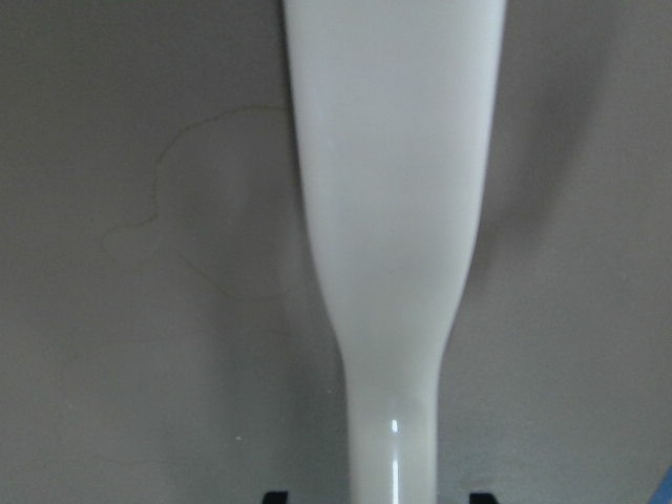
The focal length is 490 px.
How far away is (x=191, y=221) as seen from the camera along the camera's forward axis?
0.163m

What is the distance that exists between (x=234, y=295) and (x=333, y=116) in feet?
0.250

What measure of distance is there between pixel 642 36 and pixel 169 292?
0.170 metres

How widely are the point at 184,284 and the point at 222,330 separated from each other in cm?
2.4

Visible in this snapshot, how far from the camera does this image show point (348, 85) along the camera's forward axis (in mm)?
135

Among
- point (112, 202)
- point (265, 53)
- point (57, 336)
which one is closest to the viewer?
point (265, 53)

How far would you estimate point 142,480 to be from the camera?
228 millimetres

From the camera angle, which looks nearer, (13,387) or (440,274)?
(440,274)

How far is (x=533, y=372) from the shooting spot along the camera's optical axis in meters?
0.198

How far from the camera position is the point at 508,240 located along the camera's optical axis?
16.8 centimetres

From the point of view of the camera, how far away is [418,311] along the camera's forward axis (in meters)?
0.167

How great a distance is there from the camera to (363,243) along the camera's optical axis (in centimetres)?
15.4

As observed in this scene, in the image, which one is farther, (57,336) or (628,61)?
(57,336)

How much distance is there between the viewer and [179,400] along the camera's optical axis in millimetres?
203

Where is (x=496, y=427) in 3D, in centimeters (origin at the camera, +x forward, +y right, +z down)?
(21.4, 7.0, 7.8)

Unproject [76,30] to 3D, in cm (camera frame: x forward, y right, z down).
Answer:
(13.4, -7.2, -6.1)

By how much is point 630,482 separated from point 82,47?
0.950 ft

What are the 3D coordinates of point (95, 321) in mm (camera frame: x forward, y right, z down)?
(183, -91, 27)

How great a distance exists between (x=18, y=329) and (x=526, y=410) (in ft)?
0.682

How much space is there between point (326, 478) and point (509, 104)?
182 mm

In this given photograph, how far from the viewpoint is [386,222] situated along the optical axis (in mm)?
151

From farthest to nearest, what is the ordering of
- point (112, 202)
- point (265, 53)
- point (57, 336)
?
point (57, 336), point (112, 202), point (265, 53)
